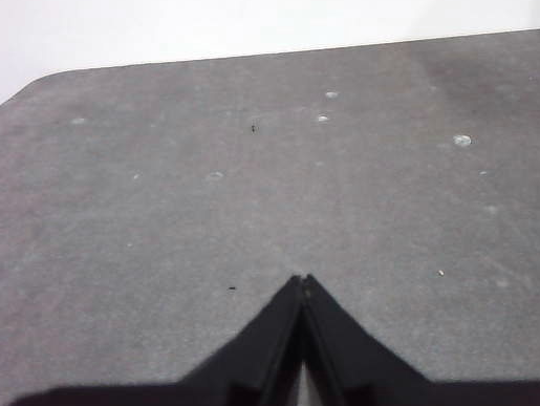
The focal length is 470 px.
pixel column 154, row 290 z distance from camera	12.5 in.
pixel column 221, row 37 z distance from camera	29.0 in.
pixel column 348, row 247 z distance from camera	12.9 in.
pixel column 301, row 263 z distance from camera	12.6 in.
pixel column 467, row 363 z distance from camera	9.5 in.
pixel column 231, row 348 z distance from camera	3.6 in.
